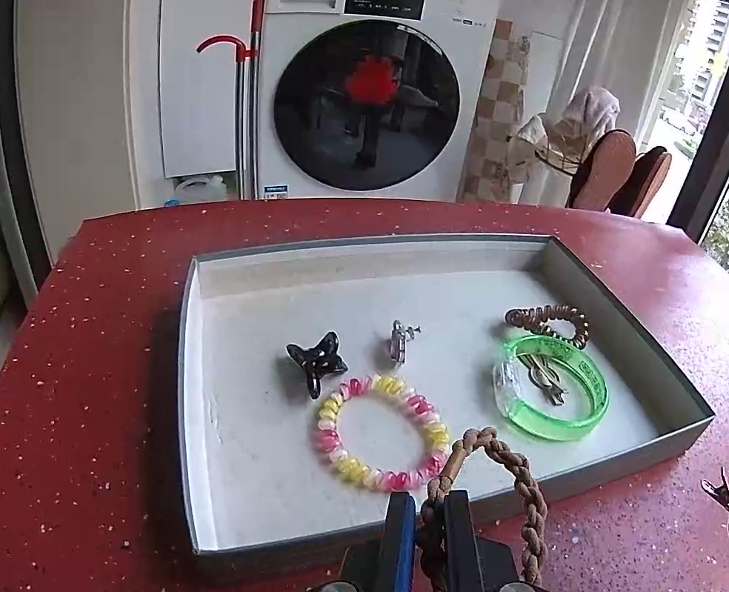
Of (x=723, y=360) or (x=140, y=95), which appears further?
(x=140, y=95)

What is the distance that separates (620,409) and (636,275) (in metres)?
0.217

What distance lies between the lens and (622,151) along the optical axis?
0.860 metres

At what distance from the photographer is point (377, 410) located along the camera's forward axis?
24.2cm

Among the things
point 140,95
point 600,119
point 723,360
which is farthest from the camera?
point 600,119

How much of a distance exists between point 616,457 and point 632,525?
0.048 metres

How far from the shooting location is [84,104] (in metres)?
0.755

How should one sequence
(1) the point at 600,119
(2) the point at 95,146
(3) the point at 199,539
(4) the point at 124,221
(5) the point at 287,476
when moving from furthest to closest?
(1) the point at 600,119 → (2) the point at 95,146 → (4) the point at 124,221 → (5) the point at 287,476 → (3) the point at 199,539

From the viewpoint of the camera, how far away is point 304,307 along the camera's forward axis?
1.037 ft

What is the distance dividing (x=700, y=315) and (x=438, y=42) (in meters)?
1.014

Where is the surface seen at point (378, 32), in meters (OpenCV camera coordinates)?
(0.011, -0.688, 1.045)

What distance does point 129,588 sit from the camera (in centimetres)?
15.5

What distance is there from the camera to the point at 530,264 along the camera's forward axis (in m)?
0.381

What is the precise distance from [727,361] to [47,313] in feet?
1.922

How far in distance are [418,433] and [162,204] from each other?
46.34 inches

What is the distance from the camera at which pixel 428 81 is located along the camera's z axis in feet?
3.763

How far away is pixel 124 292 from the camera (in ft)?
1.088

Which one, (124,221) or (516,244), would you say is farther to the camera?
(124,221)

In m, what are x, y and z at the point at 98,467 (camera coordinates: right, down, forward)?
(-0.148, 0.083, 0.206)

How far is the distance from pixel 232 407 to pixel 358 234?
22.4 cm

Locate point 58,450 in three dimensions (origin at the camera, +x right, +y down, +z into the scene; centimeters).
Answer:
(-18.2, 7.7, 21.2)

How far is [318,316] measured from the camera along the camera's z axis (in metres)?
0.309
